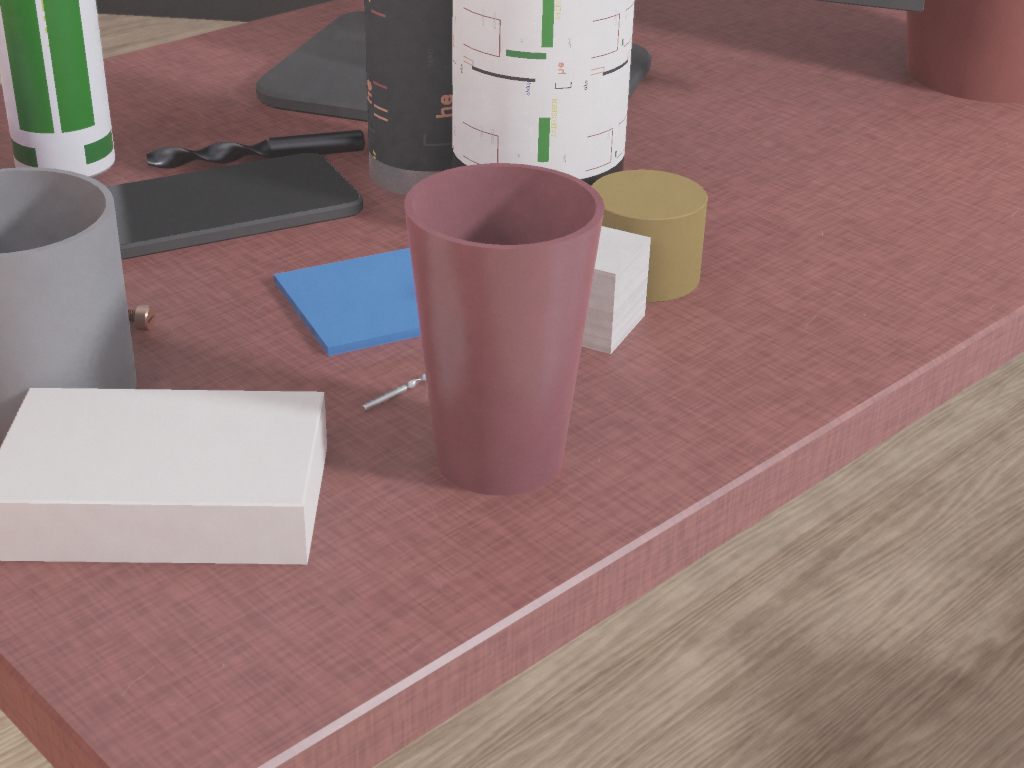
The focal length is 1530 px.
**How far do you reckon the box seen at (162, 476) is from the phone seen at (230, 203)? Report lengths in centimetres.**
27.2 cm.

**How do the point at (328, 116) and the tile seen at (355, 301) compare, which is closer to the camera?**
The tile seen at (355, 301).

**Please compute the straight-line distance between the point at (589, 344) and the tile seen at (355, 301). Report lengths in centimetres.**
11.2 cm.

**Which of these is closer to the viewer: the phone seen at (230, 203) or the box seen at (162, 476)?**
The box.

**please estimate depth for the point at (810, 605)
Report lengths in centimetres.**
189.9 cm.

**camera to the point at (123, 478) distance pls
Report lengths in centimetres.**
54.8 cm.

